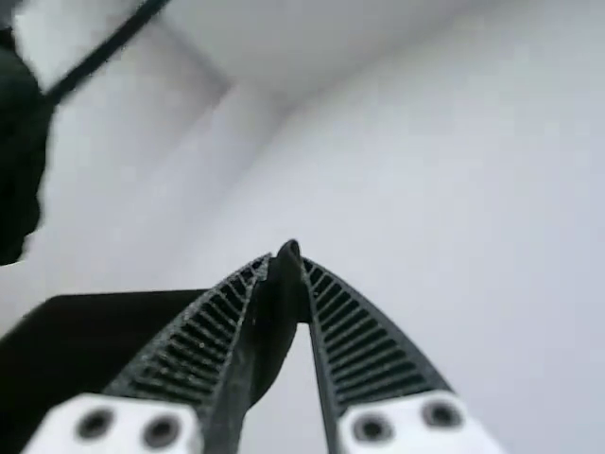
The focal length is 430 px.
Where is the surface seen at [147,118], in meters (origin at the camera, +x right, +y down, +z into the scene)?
(-0.442, -0.302, 1.275)

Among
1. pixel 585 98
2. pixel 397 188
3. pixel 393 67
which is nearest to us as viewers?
pixel 585 98

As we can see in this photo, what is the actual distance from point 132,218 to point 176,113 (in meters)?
0.342

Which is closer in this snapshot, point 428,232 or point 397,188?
point 428,232

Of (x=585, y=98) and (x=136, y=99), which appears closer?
(x=585, y=98)

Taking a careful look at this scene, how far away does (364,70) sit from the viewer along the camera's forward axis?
3.536ft

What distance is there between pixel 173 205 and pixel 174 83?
0.371m

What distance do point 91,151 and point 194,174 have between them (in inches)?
11.34

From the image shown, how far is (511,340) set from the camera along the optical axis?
39.5 centimetres

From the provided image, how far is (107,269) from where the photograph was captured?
4.056 feet

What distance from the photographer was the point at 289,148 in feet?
3.710

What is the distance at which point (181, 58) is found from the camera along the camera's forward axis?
4.316 feet

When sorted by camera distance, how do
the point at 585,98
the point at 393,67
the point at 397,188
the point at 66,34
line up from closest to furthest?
the point at 585,98 < the point at 397,188 < the point at 393,67 < the point at 66,34

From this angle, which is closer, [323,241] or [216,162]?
[323,241]

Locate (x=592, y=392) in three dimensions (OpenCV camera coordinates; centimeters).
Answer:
(22.4, 13.0, 32.4)

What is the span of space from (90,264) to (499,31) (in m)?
1.144

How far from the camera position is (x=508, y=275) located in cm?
43.9

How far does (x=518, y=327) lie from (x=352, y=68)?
2.805 ft

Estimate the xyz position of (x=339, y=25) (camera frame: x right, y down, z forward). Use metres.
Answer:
(0.100, -0.457, 1.006)

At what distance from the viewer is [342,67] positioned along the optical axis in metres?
1.107

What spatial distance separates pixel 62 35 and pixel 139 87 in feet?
0.741

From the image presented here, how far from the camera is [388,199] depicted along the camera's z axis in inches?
26.34

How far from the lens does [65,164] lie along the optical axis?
119.2 cm
